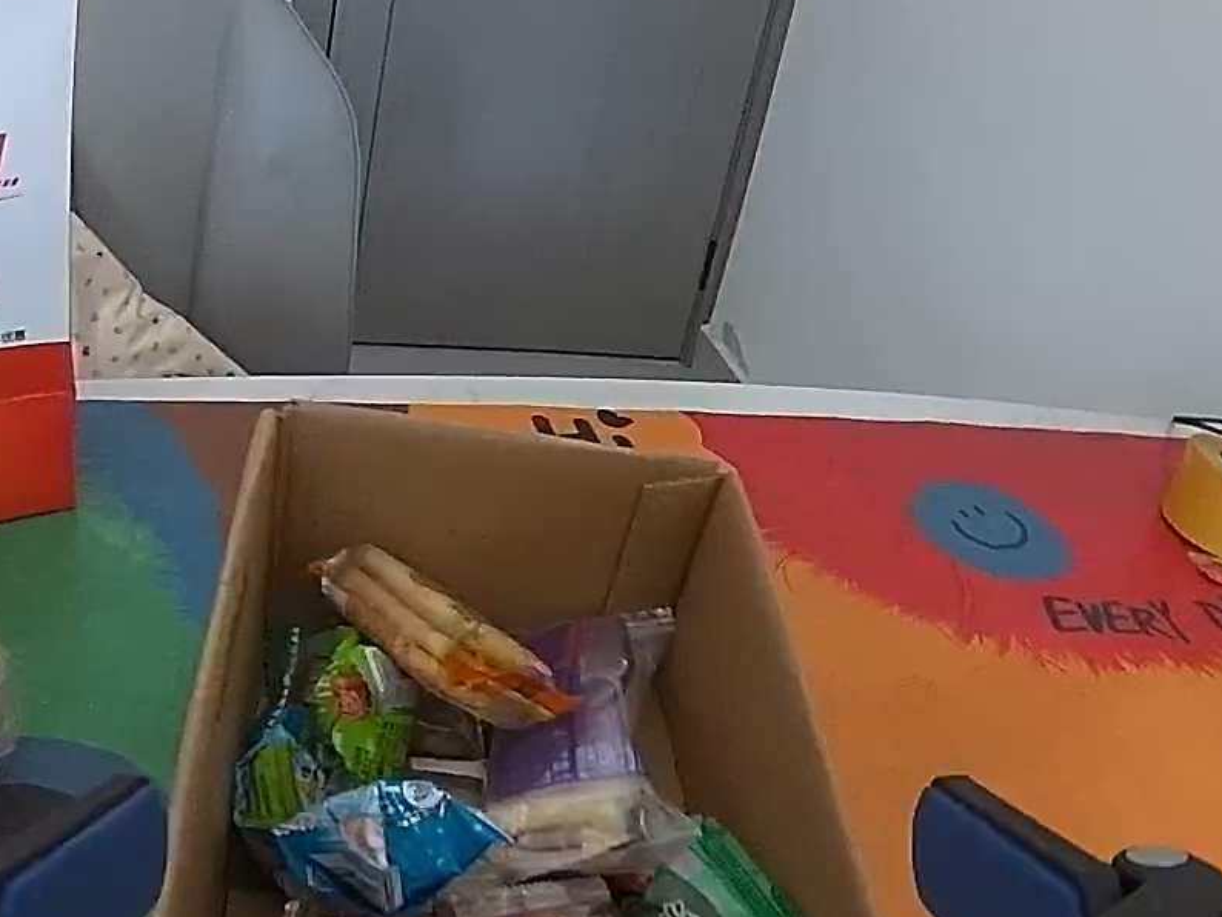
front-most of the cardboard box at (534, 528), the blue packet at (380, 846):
blue packet
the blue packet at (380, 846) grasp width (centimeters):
4.4
